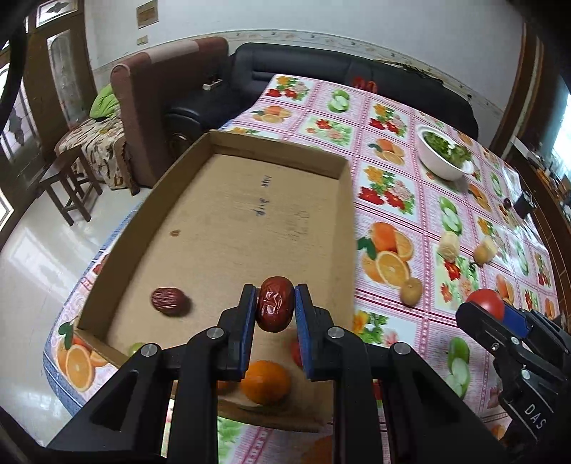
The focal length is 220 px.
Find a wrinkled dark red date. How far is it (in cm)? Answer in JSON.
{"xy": [276, 298], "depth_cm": 11.3}
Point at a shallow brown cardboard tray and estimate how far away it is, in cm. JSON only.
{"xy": [256, 208], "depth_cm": 25.0}
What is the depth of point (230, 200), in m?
0.255
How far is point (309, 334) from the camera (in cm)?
8.0
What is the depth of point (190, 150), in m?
0.260
